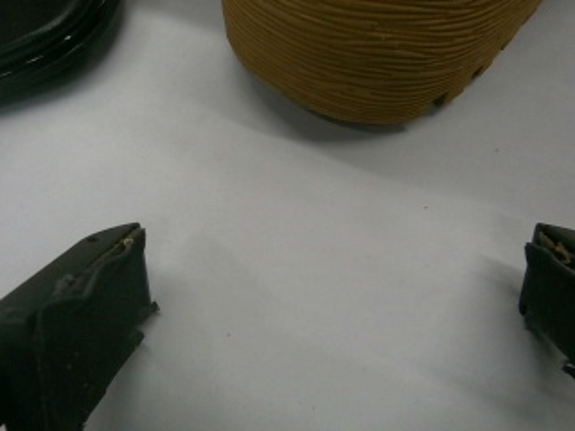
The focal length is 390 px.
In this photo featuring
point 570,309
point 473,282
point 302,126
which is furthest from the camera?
point 302,126

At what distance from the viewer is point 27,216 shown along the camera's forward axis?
0.112m

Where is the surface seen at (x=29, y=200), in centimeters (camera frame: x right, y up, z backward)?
(-7.4, 0.4, -11.4)

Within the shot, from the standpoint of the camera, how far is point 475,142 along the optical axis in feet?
0.392

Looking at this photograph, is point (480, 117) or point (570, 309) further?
point (480, 117)

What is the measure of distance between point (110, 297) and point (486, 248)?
0.301ft

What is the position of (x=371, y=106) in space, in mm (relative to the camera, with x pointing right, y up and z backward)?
(23, 30, -107)

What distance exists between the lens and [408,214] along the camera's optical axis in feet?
0.358

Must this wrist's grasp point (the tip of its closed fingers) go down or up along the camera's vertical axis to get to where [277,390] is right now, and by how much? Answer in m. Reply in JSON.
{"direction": "down", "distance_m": 0.034}

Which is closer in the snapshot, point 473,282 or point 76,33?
point 473,282

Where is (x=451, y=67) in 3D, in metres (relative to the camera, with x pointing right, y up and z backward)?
(0.043, 0.039, -0.100)

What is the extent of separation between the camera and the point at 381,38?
0.290 feet

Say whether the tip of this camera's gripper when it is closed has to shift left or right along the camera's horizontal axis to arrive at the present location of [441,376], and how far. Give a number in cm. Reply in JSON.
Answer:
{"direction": "right", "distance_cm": 2.4}

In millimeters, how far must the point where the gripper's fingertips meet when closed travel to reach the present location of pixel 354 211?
10

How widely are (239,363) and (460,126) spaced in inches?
3.80

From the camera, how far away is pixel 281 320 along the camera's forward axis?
3.81 inches

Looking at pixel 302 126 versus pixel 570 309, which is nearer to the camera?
pixel 570 309

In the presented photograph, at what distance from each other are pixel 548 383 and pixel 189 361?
8.4 cm

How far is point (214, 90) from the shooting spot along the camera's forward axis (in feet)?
0.432

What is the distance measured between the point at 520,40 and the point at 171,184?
133mm

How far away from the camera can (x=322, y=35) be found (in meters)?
0.092

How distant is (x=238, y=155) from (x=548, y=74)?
0.363 ft

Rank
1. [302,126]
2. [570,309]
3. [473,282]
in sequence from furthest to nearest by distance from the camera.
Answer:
[302,126] → [473,282] → [570,309]

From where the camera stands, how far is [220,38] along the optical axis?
14.3 centimetres

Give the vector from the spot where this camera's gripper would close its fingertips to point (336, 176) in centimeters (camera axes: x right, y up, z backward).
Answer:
(0.2, 1.8, -0.3)

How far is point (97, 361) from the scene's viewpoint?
6.4 centimetres
